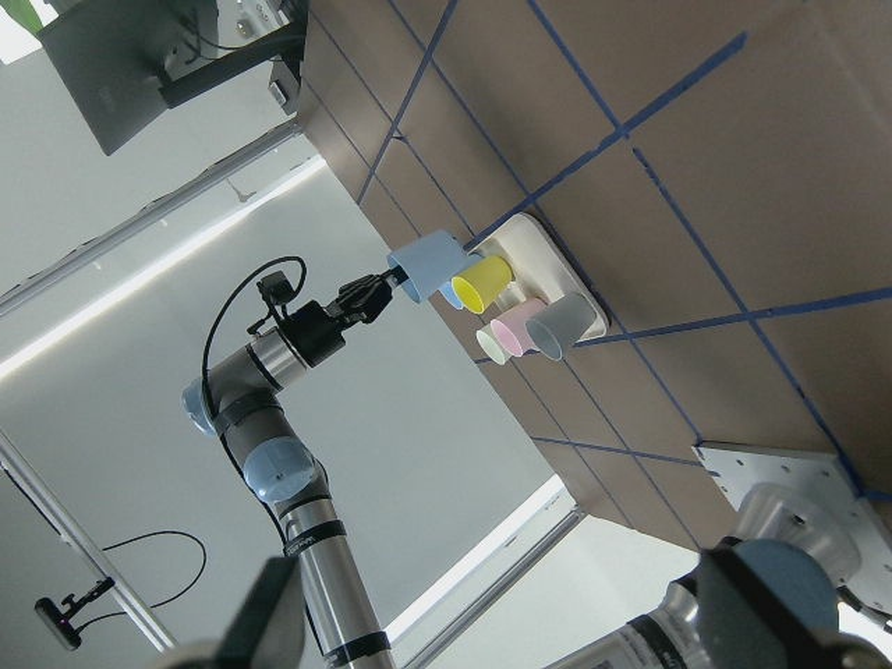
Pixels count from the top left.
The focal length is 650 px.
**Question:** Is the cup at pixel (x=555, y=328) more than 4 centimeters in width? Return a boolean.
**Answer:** True

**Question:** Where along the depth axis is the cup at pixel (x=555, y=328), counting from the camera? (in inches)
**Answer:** About 36.1 inches from the camera.

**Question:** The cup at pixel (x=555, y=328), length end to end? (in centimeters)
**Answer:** That's around 10.4 centimeters.

